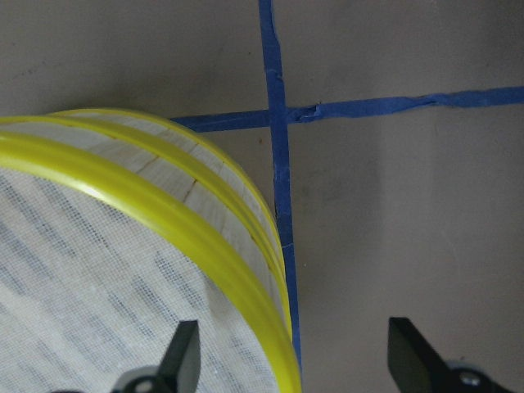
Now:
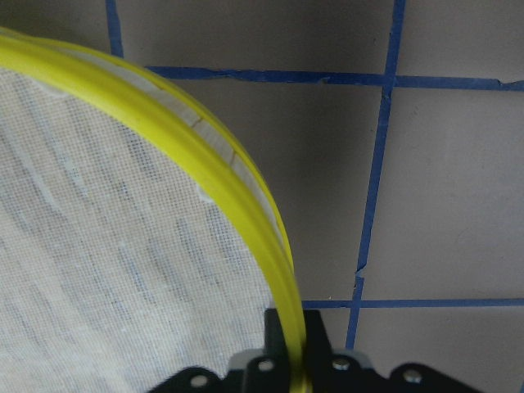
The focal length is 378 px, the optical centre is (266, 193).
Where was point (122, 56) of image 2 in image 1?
[285, 93]
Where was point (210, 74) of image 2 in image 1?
[410, 105]
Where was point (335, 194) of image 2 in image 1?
out of view
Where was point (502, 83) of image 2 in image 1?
out of view
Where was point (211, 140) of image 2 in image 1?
moved
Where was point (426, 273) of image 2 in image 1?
out of view
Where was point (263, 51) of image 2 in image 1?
[489, 63]
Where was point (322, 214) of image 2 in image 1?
out of view
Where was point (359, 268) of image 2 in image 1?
out of view
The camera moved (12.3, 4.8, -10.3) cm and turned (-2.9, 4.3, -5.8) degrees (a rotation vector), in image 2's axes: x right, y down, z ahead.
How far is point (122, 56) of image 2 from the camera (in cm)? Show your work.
Match in image 1: (285, 93)
Lens distortion: small
Corrected for the turn = (285, 93) rotated by (2.9, -4.3, 5.8) degrees = (268, 74)
Disparity in x = 268 - 122 = 146 px
Pixels from centre = 268 - 266 = 2 px
Depth = (focal length * move right - pixels from centre * move ahead) / disparity = (378 * 12.3 - 2 * (-10.3)) / 146 = (4649.4 - (-20.6)) / 146 = 4670 / 146 = 32.0 cm
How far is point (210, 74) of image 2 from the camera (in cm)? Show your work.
Match in image 1: (410, 105)
Lens distortion: small
Corrected for the turn = (410, 105) rotated by (2.9, -4.3, 5.8) degrees = (389, 101)
Disparity in x = 389 - 210 = 179 px
Pixels from centre = 389 - 266 = 123 px
Depth = (focal length * move right - pixels from centre * move ahead) / disparity = (378 * 12.3 - 123 * (-10.3)) / 179 = (4649.4 - (-1266.9)) / 179 = 5916.3 / 179 = 33.1 cm
